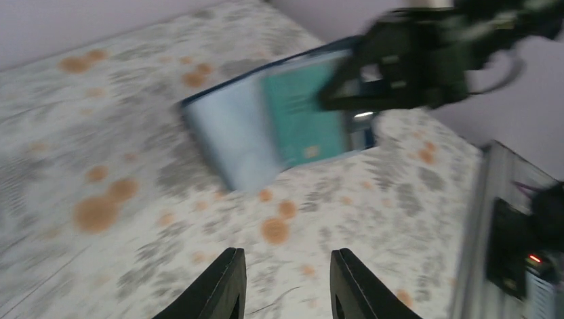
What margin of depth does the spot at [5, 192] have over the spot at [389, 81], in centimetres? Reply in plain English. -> By about 9.7 cm.
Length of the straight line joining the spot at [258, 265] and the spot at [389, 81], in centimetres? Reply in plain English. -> Just about 26.4 cm.
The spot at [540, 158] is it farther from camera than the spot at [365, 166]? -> yes
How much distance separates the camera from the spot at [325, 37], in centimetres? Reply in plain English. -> About 80.8 cm from the camera.
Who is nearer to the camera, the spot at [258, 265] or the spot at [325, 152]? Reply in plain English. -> It's the spot at [325, 152].
